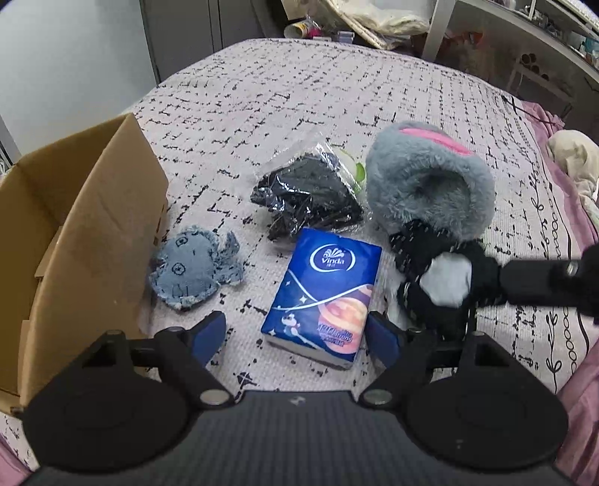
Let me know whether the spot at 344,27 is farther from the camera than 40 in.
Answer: Nope
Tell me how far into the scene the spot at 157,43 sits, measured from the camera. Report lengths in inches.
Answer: 42.3 in
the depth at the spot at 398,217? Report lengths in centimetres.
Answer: 15.7 cm
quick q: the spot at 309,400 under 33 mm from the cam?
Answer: Nope
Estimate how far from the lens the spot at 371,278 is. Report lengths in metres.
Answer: 0.147 m
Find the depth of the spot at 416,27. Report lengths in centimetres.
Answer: 53.9 cm
